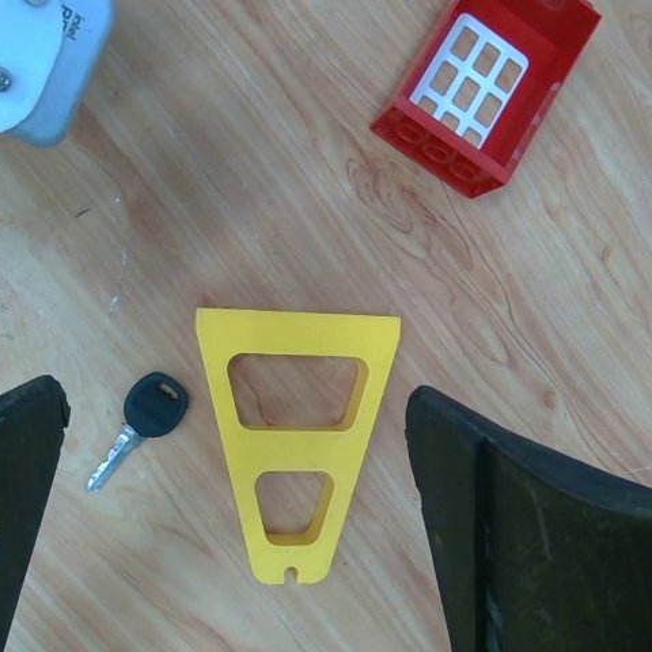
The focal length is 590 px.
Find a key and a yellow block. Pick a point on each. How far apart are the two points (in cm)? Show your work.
Key: at (155, 406), depth ≈ 26.7 cm
Yellow block: at (235, 332), depth ≈ 26.2 cm
Difference in the image plane ≈ 5.0 cm
Depth difference = 26.7 − 26.2 = 0.5 cm
Straight-line distance = √(difference in the image plane² + depth difference²) = √(5.0² + 0.5²) = 5.0 cm
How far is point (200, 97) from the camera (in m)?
0.276
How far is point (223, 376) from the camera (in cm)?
26.1
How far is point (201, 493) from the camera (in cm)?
27.4
